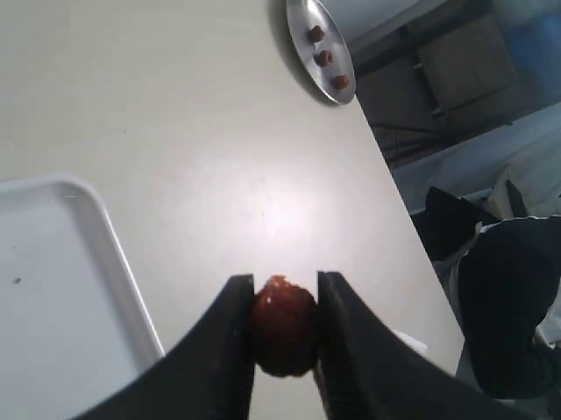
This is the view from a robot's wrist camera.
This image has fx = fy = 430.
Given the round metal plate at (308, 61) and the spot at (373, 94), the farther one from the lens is the spot at (373, 94).
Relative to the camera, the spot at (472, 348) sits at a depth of 103.0 centimetres.
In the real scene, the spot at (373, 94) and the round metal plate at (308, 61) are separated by 225.3 centimetres, point to point.
